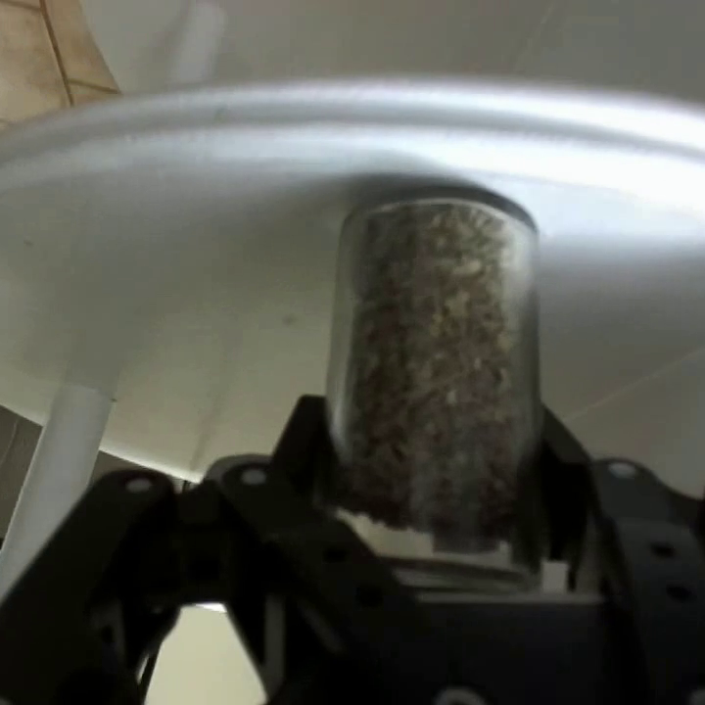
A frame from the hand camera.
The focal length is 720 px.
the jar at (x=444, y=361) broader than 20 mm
yep
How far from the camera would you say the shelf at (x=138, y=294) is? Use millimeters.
around 236 mm
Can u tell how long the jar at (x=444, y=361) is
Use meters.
around 0.073 m
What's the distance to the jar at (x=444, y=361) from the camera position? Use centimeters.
around 13.7 cm
